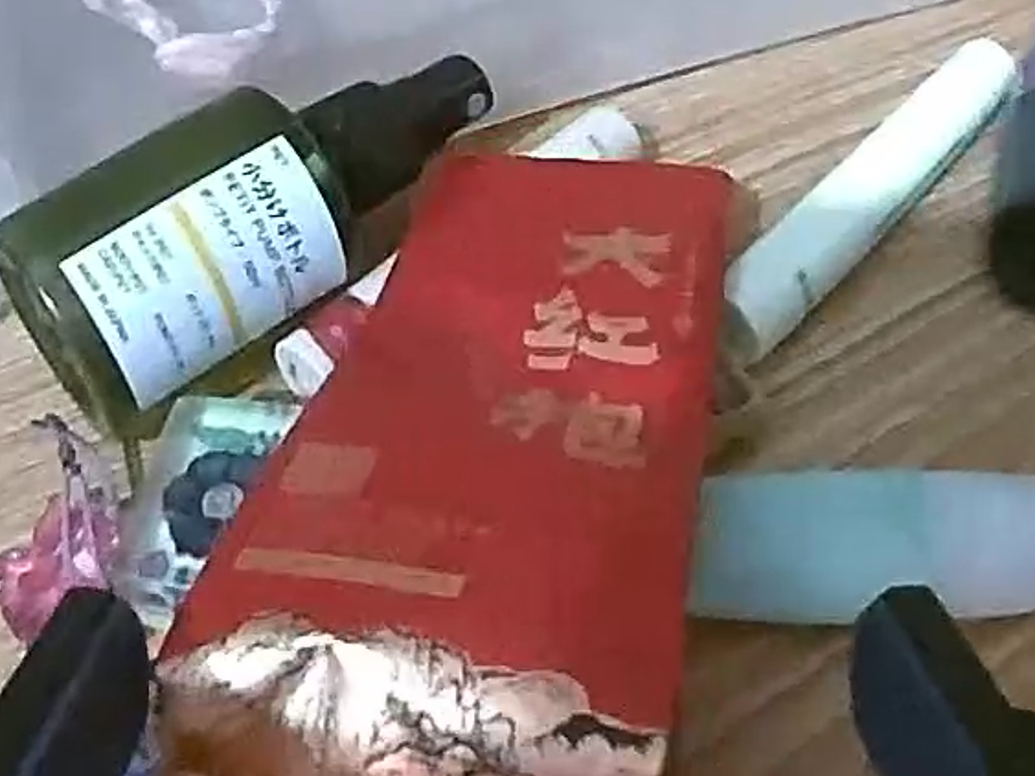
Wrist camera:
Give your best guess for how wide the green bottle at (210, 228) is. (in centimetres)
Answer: About 3.8 cm
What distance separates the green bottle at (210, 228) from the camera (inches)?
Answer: About 6.8 in
